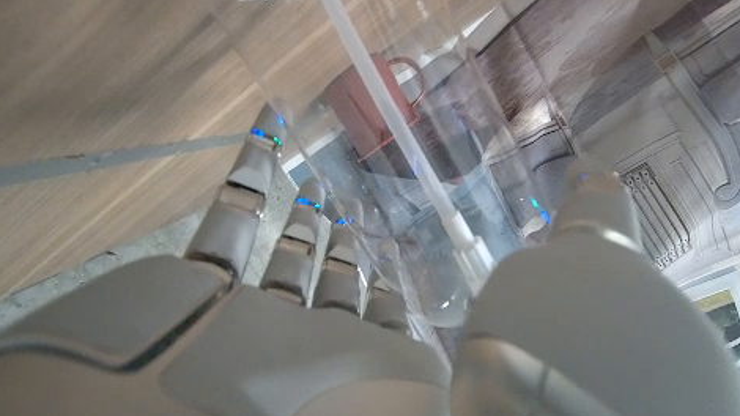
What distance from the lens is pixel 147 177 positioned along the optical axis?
0.910 feet

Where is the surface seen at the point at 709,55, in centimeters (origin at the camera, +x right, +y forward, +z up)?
(57.4, 56.2, 23.7)

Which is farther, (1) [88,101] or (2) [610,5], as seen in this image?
(2) [610,5]

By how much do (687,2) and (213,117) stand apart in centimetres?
76.9

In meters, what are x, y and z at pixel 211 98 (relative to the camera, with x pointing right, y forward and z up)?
(-0.095, 0.222, 0.061)

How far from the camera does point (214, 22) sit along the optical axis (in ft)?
0.508

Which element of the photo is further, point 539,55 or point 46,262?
point 539,55

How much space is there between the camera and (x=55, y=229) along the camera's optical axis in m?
0.255

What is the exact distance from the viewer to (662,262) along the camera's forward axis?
0.611 meters

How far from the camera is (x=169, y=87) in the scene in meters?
0.179

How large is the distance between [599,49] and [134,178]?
0.760 metres

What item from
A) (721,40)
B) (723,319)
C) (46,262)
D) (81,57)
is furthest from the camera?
(723,319)

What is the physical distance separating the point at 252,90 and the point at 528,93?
59.9cm

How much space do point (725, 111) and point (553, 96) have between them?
27.0cm

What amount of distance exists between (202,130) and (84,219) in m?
0.110

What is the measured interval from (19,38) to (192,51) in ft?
0.212

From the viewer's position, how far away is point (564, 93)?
2.235 feet

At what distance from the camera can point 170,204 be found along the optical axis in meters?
0.414

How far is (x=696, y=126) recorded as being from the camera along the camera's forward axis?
1.885 ft

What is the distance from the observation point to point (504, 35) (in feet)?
2.247

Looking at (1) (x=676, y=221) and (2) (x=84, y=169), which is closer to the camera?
(2) (x=84, y=169)

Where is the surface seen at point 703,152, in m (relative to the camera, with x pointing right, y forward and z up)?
(0.580, 0.573, 0.090)

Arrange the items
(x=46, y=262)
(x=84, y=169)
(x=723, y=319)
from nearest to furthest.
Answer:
(x=84, y=169), (x=46, y=262), (x=723, y=319)
